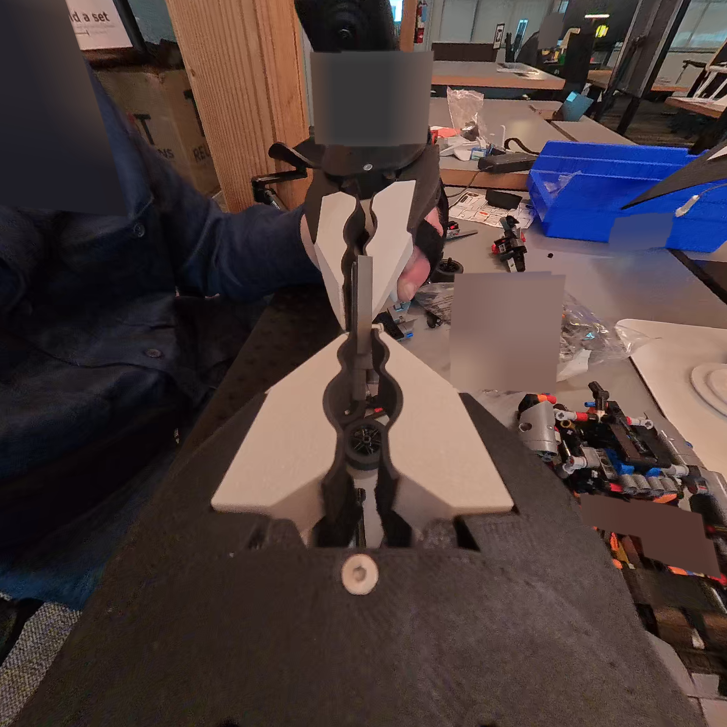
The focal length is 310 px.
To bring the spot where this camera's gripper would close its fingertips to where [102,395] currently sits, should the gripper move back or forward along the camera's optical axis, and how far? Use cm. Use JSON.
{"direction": "forward", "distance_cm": 10.4}

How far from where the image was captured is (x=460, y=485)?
0.222 feet

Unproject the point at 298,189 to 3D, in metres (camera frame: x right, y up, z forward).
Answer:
(-0.151, 0.400, 0.703)

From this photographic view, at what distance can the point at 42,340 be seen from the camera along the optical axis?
0.254 m

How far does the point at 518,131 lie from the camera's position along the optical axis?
984 millimetres

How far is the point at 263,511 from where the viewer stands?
0.063 m

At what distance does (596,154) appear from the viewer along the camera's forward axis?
0.594 m

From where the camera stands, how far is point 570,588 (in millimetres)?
51

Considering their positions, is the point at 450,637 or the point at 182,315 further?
the point at 182,315

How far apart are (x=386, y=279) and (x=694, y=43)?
8118 mm

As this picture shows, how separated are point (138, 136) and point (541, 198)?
0.603 m

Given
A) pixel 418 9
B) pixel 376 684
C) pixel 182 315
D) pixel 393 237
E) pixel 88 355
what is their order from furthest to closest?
1. pixel 418 9
2. pixel 182 315
3. pixel 88 355
4. pixel 393 237
5. pixel 376 684

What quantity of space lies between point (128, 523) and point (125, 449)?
0.277 ft

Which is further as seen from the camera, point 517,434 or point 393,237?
point 517,434

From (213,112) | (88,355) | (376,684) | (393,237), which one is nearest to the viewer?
(376,684)

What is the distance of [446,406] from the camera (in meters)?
0.090

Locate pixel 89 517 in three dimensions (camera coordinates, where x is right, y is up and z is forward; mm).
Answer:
(-292, -165, 326)

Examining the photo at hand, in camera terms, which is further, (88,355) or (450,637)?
(88,355)

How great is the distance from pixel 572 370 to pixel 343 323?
25.5 cm

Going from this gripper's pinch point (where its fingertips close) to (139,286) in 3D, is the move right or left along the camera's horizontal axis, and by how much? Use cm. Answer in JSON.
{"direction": "left", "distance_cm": 25.0}

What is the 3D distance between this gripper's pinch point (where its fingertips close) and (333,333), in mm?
188

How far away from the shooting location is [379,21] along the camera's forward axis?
0.153m

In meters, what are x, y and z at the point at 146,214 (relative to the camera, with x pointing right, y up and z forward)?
(-0.226, 0.155, 0.317)

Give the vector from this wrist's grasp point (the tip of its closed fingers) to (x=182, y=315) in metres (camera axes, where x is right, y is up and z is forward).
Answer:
(-0.238, 0.048, 0.248)

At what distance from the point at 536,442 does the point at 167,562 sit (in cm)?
23.3

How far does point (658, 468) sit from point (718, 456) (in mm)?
132

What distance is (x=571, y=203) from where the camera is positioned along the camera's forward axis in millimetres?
490
